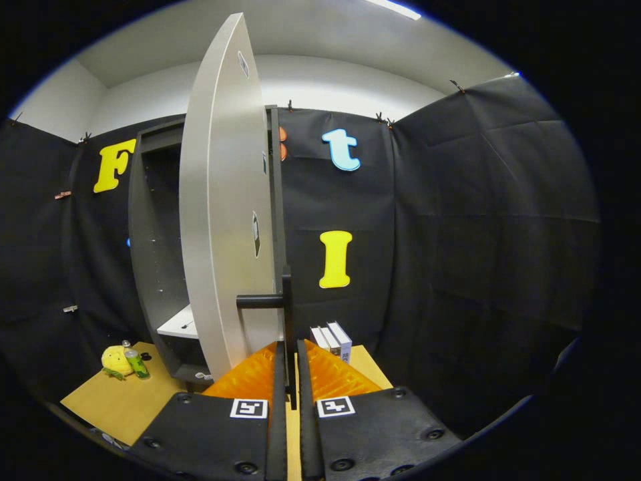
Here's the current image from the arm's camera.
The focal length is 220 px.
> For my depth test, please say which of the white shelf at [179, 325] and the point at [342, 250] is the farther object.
The point at [342, 250]
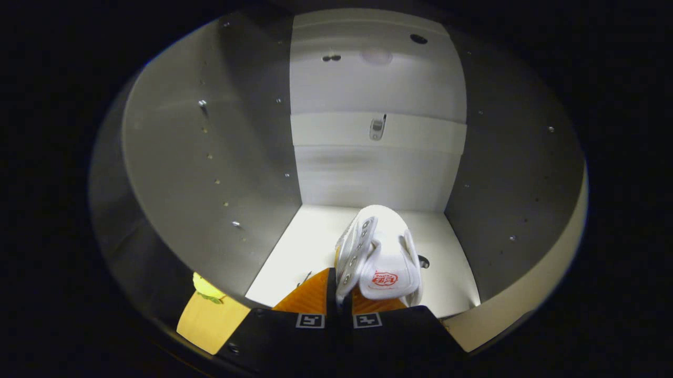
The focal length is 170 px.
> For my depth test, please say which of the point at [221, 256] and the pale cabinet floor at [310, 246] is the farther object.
The pale cabinet floor at [310, 246]
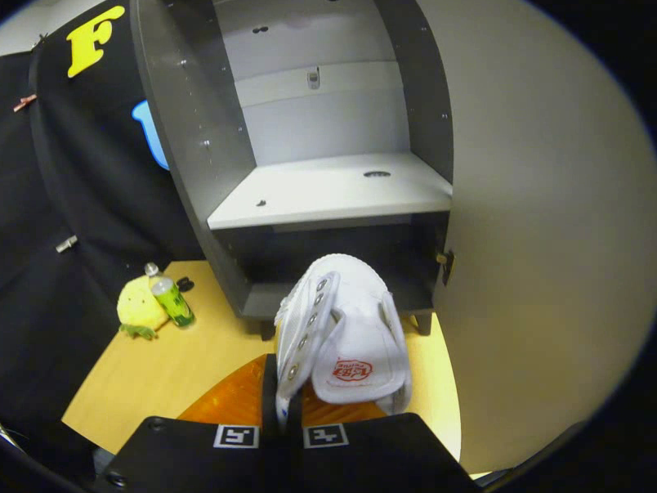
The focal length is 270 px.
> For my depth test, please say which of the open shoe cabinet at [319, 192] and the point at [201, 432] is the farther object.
The open shoe cabinet at [319, 192]
